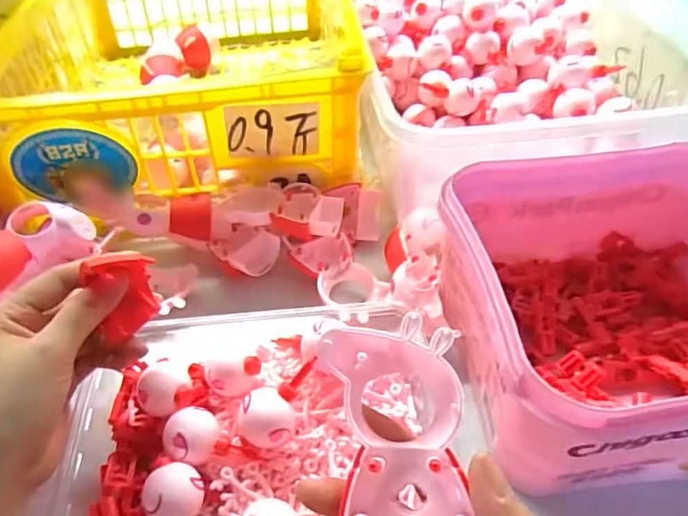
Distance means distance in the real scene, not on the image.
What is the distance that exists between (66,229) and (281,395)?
210mm

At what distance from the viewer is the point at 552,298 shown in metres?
0.402

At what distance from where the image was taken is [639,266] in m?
0.418

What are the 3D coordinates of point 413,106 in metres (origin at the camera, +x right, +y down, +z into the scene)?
(0.069, -0.157, 0.574)

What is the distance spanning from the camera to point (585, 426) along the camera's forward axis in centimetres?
24.7

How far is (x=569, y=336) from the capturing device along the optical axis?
1.269ft

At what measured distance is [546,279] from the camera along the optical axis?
0.408 m

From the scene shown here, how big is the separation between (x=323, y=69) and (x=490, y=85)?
0.746 ft

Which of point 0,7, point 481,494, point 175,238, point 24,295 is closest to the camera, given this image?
point 481,494

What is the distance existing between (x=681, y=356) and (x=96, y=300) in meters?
0.371

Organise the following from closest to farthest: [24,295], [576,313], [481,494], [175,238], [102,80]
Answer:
[481,494]
[24,295]
[576,313]
[175,238]
[102,80]

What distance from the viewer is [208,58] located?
0.716 m

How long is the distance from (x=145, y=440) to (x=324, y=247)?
20.9 centimetres

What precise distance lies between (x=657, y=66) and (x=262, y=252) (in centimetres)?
38.3

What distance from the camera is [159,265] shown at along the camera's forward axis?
1.537 feet

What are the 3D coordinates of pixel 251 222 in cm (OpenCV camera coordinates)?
(-8.1, -3.0, 44.9)

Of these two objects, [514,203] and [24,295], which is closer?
[24,295]

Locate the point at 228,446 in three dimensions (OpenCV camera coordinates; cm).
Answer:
(-7.1, 11.4, 30.8)

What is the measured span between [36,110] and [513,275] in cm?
39.1

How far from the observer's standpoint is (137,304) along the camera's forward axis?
0.967 ft

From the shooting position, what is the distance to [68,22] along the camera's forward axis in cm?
64.5

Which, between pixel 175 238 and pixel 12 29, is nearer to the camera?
pixel 175 238

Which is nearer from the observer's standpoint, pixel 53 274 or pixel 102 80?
pixel 53 274
